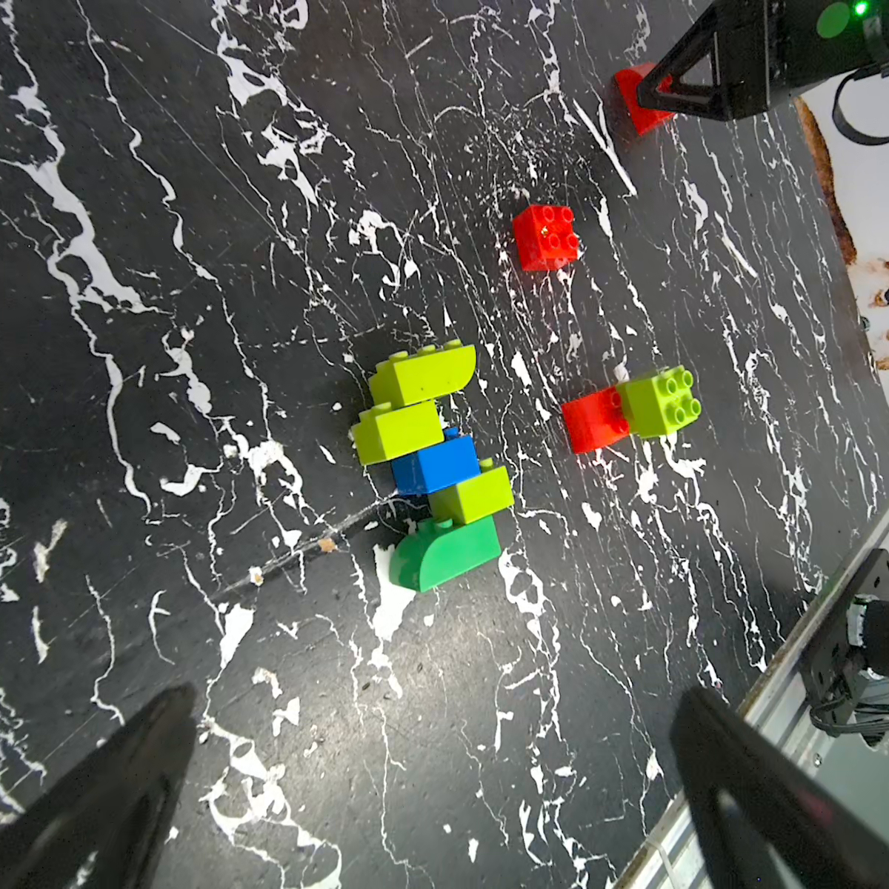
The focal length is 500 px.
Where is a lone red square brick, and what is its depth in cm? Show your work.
Pixel: (545, 235)
Opposite edges: (517, 243), (575, 232)
Size in pixels = sqrt((575 - 517)**2 + (243 - 232)**2) = 59 px
Physical size ~ 3.6 cm
Depth = focal length * physical size / size in pixels = 500 * 3.6 / 59 = 30.5 cm
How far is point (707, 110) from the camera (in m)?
0.332
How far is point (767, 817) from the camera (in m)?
0.074
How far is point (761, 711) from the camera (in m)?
0.382
